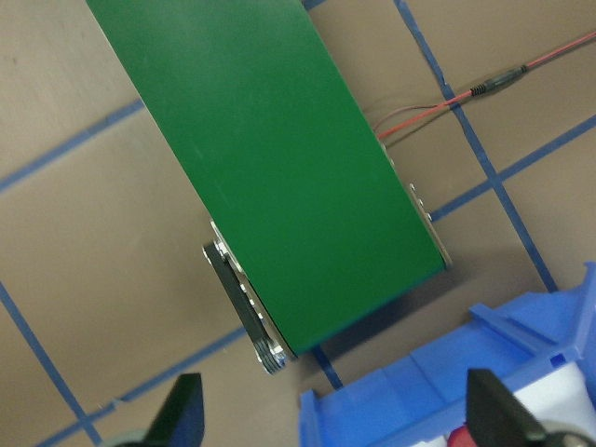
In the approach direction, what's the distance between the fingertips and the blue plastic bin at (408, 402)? 17.9cm
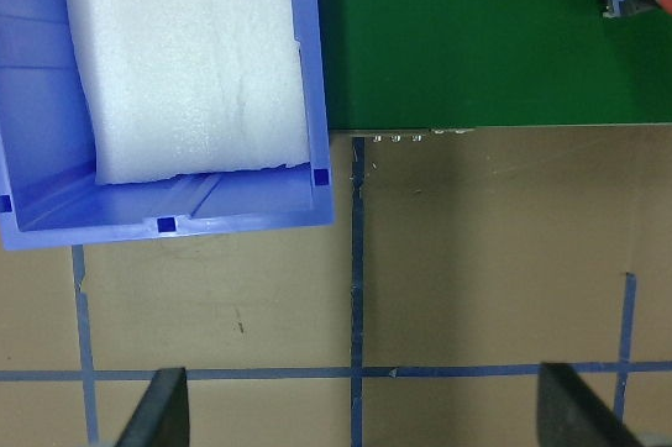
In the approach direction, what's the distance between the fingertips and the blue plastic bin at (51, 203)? 22.0cm
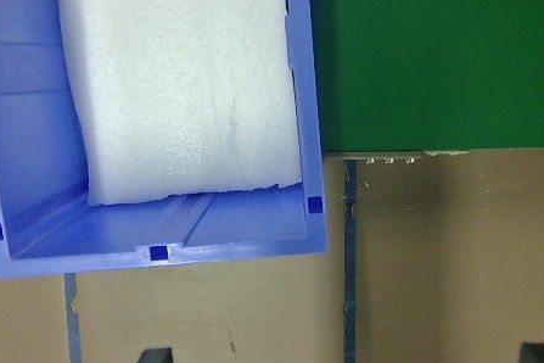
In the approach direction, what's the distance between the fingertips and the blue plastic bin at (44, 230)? 20.8cm
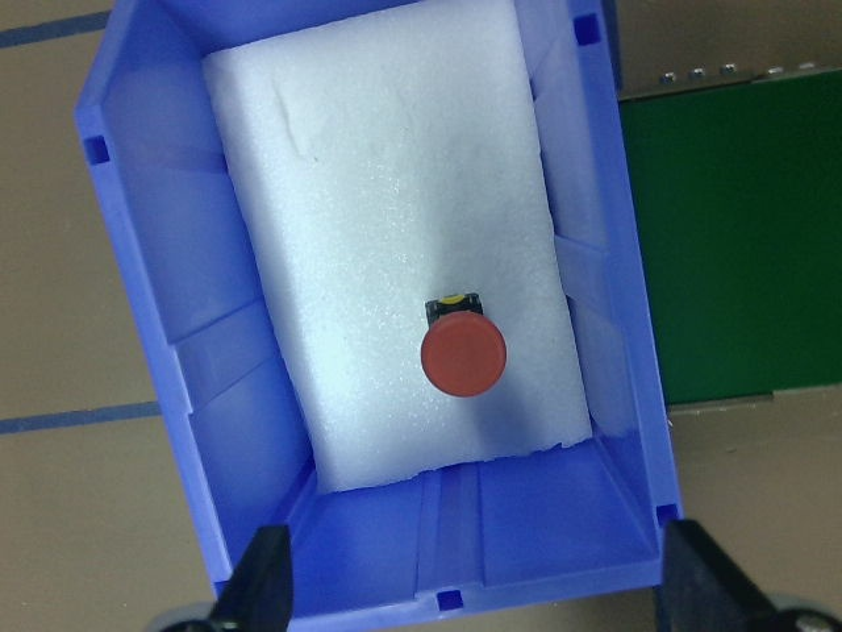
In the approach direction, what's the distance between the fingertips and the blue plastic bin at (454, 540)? 12.5cm
